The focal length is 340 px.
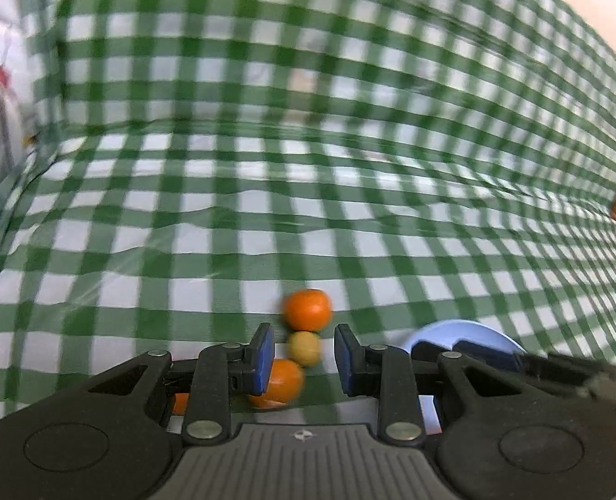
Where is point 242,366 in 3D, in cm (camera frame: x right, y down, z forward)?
(-2.1, 3.7, 10.2)

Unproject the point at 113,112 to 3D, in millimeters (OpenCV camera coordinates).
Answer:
(-254, -180, 365)

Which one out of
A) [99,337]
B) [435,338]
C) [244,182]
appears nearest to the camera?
[99,337]

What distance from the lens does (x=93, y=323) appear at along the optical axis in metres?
0.221

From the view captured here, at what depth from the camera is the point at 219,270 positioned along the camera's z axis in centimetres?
29.3

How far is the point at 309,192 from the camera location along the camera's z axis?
0.397m

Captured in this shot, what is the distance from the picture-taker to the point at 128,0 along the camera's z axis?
0.280 meters

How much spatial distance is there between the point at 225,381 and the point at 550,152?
770 mm

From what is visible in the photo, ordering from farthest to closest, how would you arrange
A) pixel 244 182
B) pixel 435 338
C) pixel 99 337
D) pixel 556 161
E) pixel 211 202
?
1. pixel 556 161
2. pixel 244 182
3. pixel 211 202
4. pixel 435 338
5. pixel 99 337

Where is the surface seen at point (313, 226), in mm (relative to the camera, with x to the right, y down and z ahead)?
(6, -25, 361)

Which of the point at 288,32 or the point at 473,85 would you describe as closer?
the point at 288,32

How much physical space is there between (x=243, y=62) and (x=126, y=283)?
305 millimetres

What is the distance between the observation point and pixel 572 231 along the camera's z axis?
557mm

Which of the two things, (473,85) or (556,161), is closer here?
(473,85)

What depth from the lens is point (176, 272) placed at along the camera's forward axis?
278mm

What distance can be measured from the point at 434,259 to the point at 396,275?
67 millimetres

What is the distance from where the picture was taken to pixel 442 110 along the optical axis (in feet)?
1.591

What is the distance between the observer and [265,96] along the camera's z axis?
1.371ft

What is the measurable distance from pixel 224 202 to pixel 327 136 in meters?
0.210

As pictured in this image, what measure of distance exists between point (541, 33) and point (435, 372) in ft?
2.212

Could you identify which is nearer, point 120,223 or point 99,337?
point 99,337

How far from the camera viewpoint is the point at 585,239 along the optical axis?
56.0cm

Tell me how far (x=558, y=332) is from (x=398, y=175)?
31.7 centimetres
